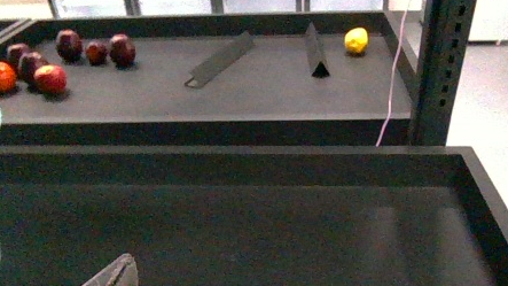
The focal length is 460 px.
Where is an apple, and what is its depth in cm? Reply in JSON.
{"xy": [69, 45], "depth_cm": 136.6}
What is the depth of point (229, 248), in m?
0.695
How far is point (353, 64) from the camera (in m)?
1.274
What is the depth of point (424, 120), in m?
0.792
